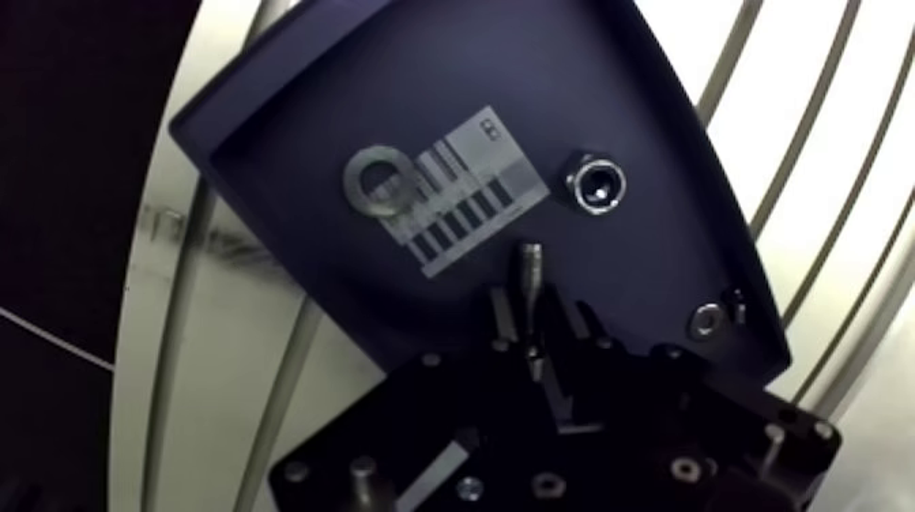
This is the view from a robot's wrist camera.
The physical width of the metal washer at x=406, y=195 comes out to two centimetres.
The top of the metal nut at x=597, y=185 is two centimetres above the tabletop.
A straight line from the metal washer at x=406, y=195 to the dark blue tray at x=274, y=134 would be five centimetres long.
